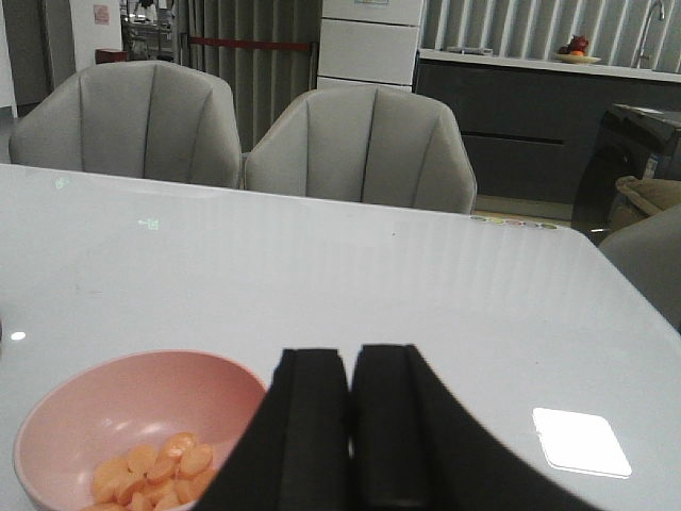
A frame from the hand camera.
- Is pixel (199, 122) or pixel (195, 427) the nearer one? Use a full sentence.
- Measured from the camera, the closer of pixel (199, 122) and pixel (195, 427) is pixel (195, 427).
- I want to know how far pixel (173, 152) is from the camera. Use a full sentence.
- The camera's distance to pixel (173, 152) comes out to 117.3 cm.
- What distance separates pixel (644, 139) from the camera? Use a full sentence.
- Pixel (644, 139) lies at roughly 172.4 cm from the camera.
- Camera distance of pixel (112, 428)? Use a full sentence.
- The range from the camera to pixel (112, 428) is 33.8 cm.
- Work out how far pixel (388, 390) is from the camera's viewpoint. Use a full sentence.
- The picture puts pixel (388, 390) at a depth of 9.9 cm.
